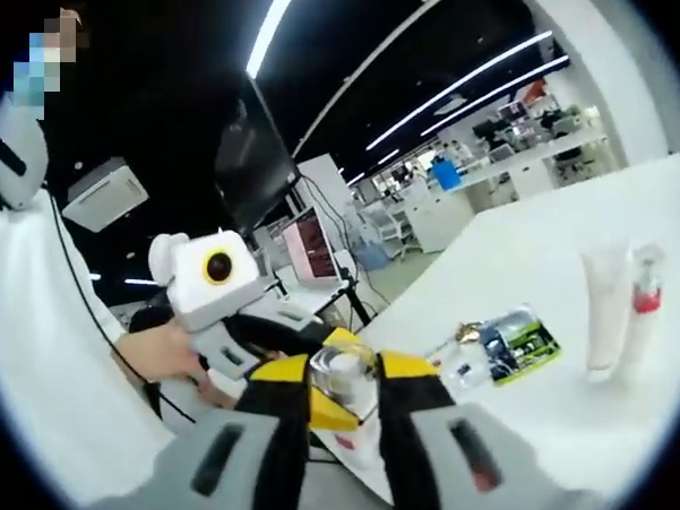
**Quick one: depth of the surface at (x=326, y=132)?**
414 cm.

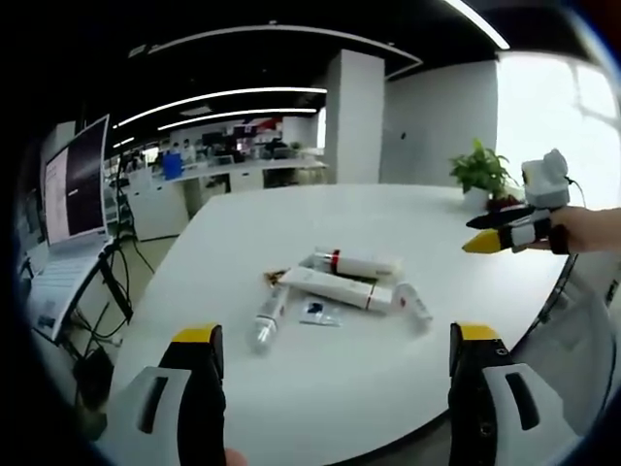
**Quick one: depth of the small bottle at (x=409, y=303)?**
29 cm.

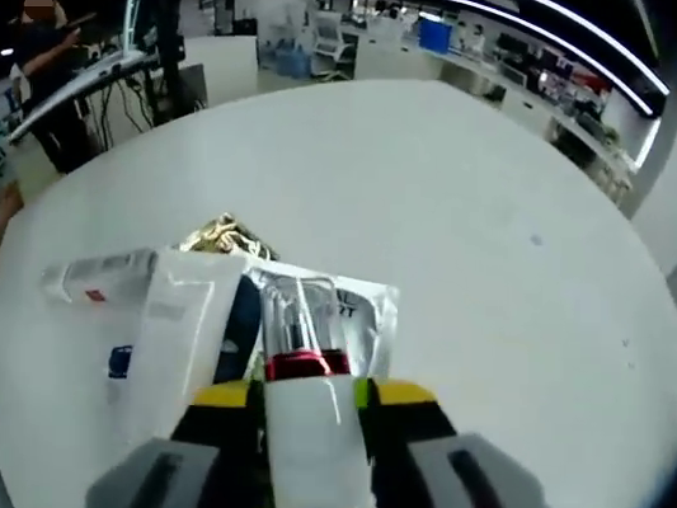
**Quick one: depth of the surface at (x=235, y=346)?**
14 cm.

